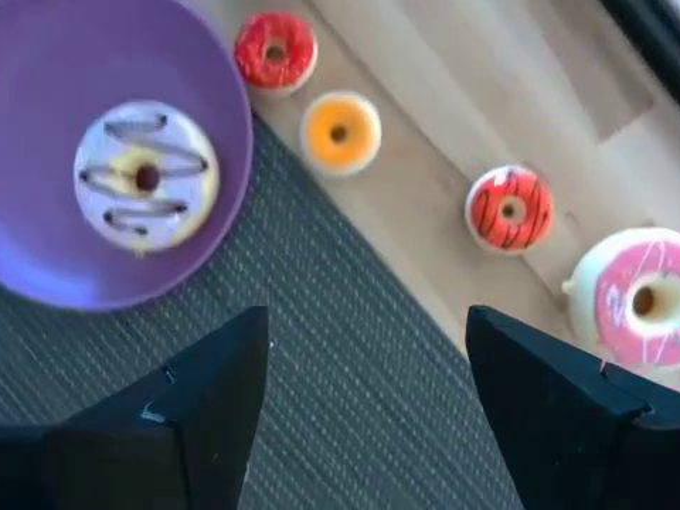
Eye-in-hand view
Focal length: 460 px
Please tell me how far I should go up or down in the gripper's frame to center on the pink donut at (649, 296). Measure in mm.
62 mm down
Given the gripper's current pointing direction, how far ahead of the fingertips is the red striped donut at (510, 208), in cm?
about 16.7 cm
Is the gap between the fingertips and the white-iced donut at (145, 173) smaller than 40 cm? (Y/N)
Y
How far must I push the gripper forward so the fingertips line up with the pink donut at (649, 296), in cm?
about 14.8 cm
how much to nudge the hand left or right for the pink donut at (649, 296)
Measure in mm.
175 mm to the right
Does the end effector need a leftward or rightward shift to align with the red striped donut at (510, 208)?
right
